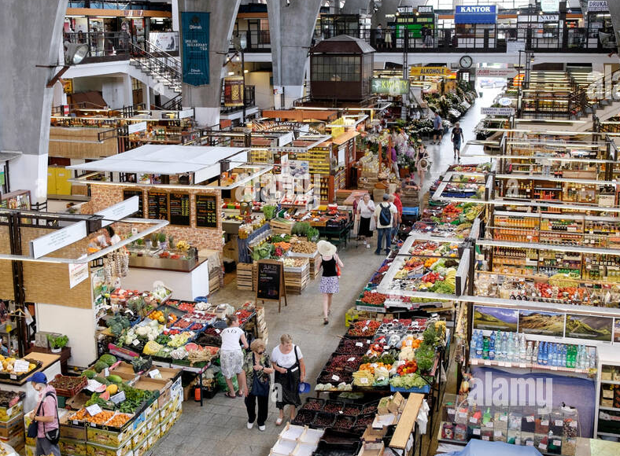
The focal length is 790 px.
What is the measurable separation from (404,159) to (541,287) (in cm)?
1334

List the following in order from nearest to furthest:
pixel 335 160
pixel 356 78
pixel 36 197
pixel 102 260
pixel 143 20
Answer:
pixel 102 260 < pixel 36 197 < pixel 335 160 < pixel 356 78 < pixel 143 20

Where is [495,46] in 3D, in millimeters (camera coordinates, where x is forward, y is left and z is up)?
(33012, -7695, 7547)

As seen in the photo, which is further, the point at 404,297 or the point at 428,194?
the point at 428,194

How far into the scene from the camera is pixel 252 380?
851 centimetres

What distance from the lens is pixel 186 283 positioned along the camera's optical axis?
39.2 ft

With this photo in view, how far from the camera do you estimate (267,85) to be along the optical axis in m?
38.8

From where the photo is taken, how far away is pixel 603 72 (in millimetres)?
31266

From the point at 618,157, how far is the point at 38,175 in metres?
11.5

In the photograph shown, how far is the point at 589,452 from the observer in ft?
21.5

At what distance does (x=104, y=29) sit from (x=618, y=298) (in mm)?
26161

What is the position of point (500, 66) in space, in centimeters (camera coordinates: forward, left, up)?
(6425, -1542, 1309)

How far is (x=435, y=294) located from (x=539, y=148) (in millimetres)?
11282

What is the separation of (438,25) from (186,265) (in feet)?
118

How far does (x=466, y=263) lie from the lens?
797 cm

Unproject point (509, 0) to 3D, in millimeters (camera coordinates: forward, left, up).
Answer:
(52104, -13067, 14953)

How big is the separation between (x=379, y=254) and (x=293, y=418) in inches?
312

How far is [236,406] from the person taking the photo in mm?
9252

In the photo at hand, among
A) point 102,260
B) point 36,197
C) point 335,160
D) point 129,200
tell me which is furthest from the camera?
point 335,160

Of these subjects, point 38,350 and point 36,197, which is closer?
point 38,350

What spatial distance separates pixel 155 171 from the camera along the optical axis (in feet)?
39.3

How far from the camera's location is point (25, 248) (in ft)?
30.7

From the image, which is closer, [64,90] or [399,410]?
[399,410]
